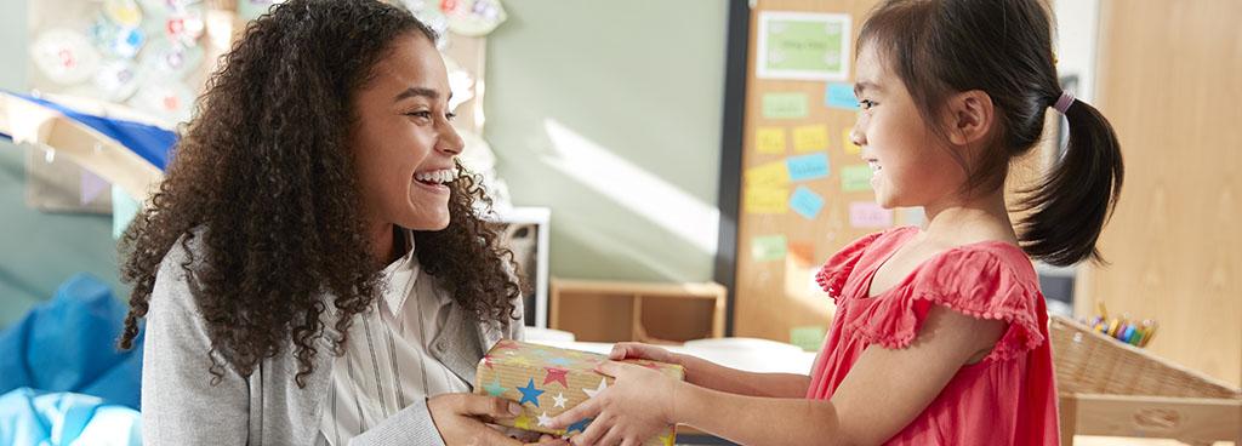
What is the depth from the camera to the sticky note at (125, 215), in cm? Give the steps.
Edge pixels: (117, 186), (118, 239)
True span across the view ≈ 13.6 cm
Span in the image = √((118 − 117)² + (239 − 186)²) = 53 px
Focal length ≈ 1050 px
Depth = focal length × true span / span in the image = 1050 × 13.6 / 53 = 269.4 cm
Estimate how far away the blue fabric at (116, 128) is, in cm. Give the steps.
Edge pixels: (0, 91), (164, 169)
True span across the view ≈ 40.3 cm
Span in the image = √((164 − 0)² + (169 − 91)²) = 182 px
Depth = focal length × true span / span in the image = 1050 × 40.3 / 182 = 232.5 cm
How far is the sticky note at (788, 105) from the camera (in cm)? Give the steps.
Edge pixels: (760, 105), (809, 105)
True span across the view ≈ 16.9 cm
Span in the image = 809 − 760 = 49 px
Depth = focal length × true span / span in the image = 1050 × 16.9 / 49 = 362.1 cm
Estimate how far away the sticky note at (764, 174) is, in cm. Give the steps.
Edge pixels: (744, 177), (788, 173)
True span across the view ≈ 15.8 cm
Span in the image = √((788 − 744)² + (177 − 173)²) = 44 px
Depth = focal length × true span / span in the image = 1050 × 15.8 / 44 = 377.0 cm
